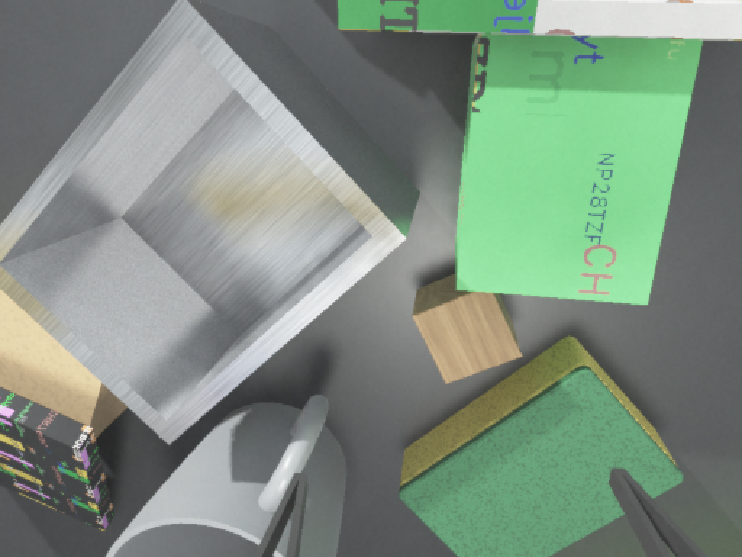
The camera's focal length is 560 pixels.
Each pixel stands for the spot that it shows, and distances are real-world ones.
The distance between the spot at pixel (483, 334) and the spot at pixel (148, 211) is 177 mm.
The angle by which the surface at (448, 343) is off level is 0 degrees.
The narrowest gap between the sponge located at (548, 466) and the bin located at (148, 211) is 102 mm.
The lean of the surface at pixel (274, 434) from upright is 5 degrees.
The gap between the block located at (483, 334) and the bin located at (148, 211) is 36 mm.
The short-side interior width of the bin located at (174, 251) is 86 mm.
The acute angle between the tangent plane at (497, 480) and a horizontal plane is 0 degrees.
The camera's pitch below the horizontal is 70 degrees.
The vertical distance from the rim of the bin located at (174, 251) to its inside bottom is 82 mm.
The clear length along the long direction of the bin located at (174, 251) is 113 mm.
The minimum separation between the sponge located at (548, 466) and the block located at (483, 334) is 21 mm.
